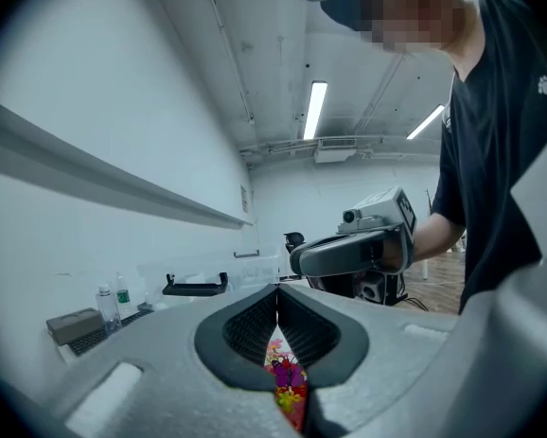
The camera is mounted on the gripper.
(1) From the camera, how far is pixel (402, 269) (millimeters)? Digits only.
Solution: 119
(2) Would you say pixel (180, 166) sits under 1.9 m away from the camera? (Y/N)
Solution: Y
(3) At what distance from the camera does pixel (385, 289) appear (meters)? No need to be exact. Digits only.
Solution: 0.14
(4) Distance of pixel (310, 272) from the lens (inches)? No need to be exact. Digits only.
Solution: 5
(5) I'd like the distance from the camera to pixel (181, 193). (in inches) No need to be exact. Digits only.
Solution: 37
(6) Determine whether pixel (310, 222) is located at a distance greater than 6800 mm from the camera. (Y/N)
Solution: N
